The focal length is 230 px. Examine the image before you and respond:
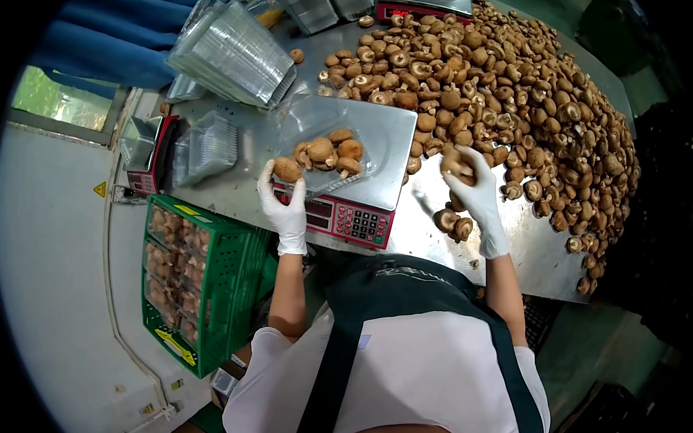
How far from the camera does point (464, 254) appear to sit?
20.33 inches

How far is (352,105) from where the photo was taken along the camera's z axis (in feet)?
1.565

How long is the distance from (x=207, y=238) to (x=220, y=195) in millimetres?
144

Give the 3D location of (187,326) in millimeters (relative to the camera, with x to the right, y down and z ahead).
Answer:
(-605, 413, 661)

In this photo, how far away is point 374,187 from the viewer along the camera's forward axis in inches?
17.87

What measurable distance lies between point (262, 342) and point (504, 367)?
320mm

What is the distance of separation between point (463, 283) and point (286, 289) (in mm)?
354

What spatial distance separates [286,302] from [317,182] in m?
0.242

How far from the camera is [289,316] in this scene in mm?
381

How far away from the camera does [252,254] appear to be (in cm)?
77.3

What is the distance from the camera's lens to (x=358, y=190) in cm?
46.0

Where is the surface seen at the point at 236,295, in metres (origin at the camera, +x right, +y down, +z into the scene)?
(-0.396, 0.284, 0.743)

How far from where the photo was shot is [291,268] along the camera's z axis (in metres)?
0.381

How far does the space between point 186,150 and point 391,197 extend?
695 mm

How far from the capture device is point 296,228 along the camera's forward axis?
0.365m

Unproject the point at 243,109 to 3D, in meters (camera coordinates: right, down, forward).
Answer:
(-0.335, -0.347, 0.649)

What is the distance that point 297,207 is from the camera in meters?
0.355

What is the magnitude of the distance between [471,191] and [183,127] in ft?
3.143
